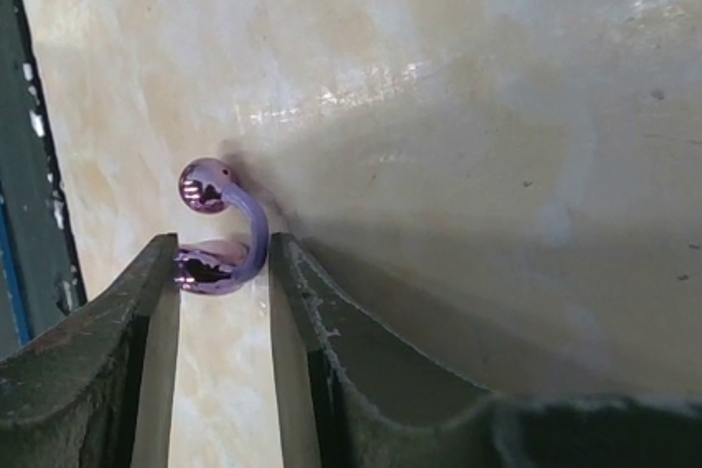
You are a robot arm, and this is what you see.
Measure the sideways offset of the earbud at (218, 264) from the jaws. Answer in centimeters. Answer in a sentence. The lateral shift required before the jaws line up with the earbud at (218, 264) is 0.2 cm to the left.
